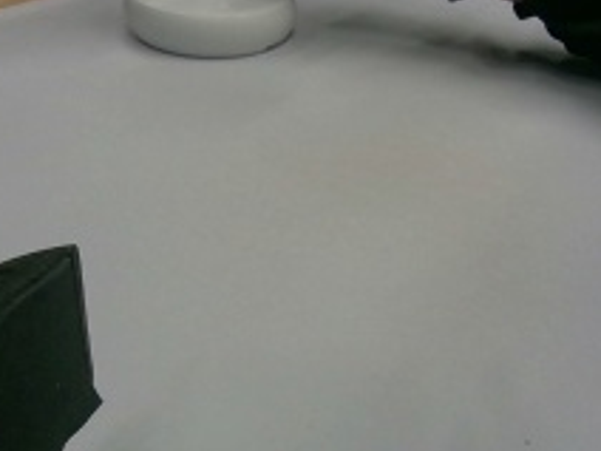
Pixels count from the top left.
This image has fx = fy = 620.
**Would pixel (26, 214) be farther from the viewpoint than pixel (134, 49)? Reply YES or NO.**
NO.

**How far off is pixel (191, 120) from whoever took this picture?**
It's roughly 342 millimetres from the lens.

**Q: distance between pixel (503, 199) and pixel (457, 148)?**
Somewhere around 50 millimetres.

